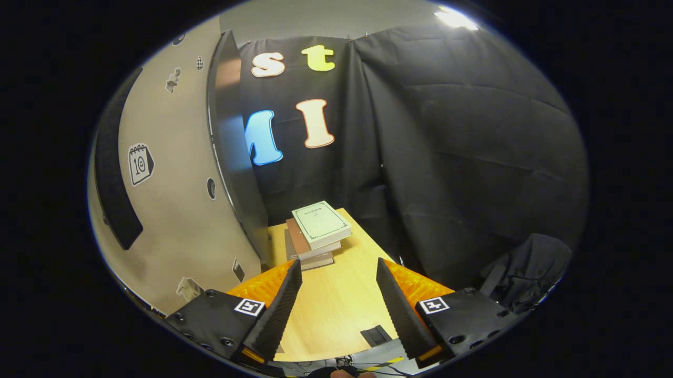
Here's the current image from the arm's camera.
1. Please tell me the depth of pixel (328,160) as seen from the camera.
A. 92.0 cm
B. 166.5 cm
A
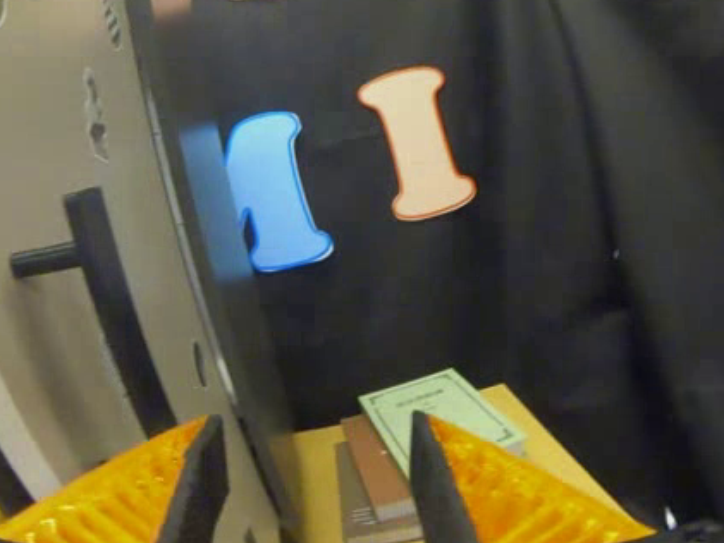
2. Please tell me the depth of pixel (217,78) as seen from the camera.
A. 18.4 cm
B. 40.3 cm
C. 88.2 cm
C
